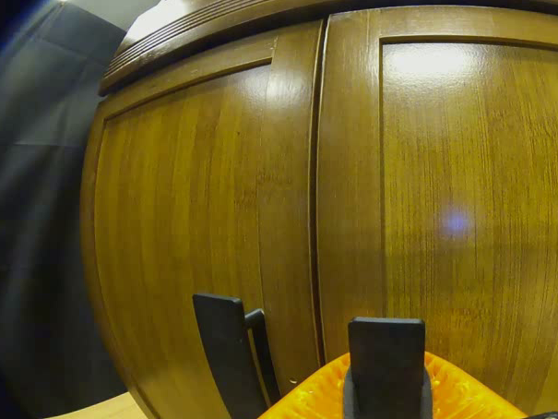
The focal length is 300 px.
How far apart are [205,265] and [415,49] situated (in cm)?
20.5

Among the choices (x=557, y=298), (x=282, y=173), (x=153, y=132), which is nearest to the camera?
(x=557, y=298)

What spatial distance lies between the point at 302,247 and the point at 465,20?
0.600 feet

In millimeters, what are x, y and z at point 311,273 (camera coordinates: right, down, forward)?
(17, 40, 161)

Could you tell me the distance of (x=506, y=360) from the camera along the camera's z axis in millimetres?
101

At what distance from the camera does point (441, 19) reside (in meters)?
0.12

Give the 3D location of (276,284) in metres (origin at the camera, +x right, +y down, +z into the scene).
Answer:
(-0.003, 0.050, 0.172)

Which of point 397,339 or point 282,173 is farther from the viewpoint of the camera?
point 282,173

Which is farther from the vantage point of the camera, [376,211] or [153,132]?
[153,132]

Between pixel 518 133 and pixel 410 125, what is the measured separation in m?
0.06

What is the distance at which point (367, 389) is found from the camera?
0.10m

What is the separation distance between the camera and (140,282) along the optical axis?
0.804 feet

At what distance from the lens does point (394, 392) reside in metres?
0.09

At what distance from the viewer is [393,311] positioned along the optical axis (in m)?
0.14

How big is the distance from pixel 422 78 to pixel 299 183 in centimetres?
9.6

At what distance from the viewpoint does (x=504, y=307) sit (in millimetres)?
106

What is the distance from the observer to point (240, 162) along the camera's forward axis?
0.19 meters

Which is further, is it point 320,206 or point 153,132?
point 153,132

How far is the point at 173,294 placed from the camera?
0.724 feet

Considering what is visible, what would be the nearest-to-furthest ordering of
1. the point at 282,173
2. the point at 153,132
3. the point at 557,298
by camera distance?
the point at 557,298 → the point at 282,173 → the point at 153,132

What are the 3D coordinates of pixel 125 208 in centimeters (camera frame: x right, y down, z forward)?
(-15.0, -0.3, 25.7)

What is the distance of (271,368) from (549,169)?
0.21 meters

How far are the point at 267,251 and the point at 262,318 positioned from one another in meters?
0.05
